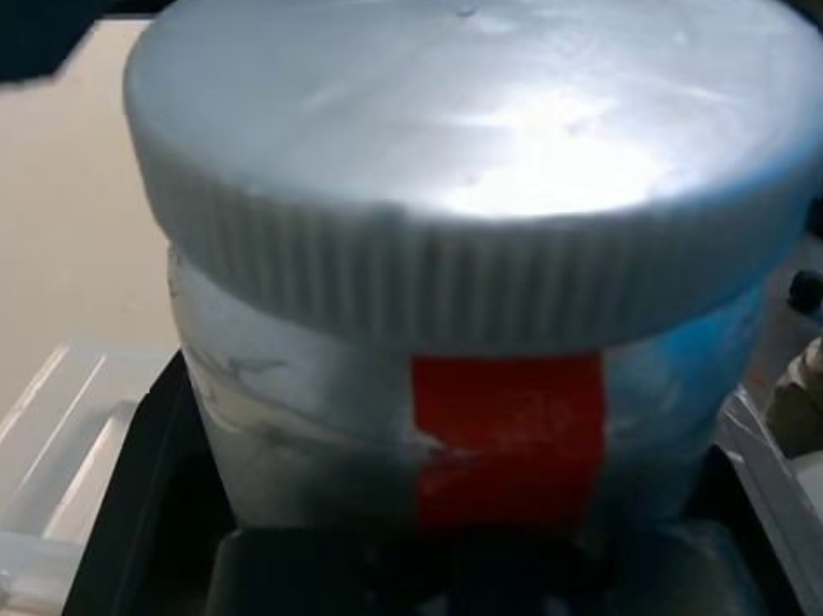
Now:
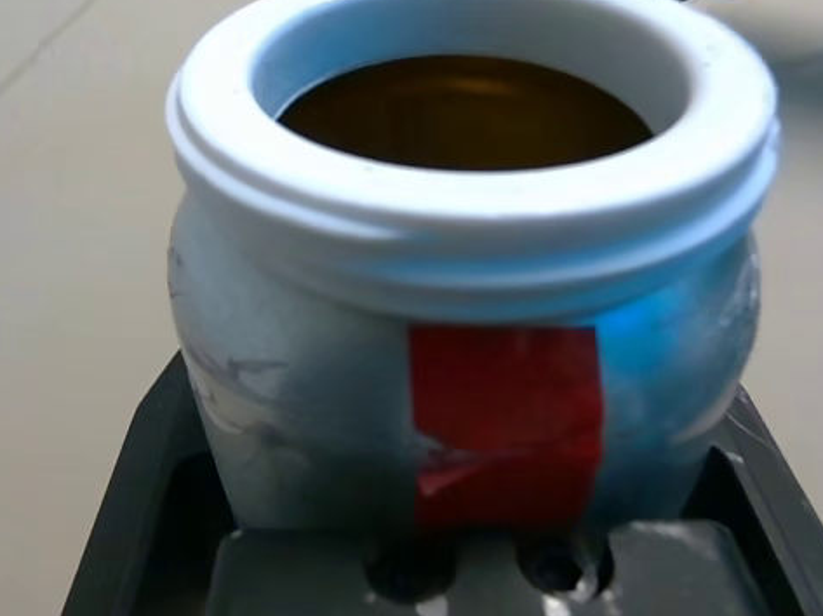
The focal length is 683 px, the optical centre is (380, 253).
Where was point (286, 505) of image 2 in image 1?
on the gripper
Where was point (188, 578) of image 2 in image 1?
on the gripper
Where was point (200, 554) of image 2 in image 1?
on the gripper
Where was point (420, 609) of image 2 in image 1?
on the gripper
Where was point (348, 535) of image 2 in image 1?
on the gripper
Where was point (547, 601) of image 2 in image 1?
on the gripper
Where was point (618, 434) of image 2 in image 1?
on the gripper
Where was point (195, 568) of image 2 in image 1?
on the gripper
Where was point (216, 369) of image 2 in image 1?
on the gripper
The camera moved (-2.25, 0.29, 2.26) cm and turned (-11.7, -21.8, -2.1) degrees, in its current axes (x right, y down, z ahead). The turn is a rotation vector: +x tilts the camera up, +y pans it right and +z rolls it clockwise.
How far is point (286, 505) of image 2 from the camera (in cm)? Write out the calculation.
Match in image 1: it moves with the camera, so can't triangulate
Depth by eye ~ 7.0 cm
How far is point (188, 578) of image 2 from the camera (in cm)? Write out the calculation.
Match in image 1: it moves with the camera, so can't triangulate
Depth by eye ~ 7.8 cm
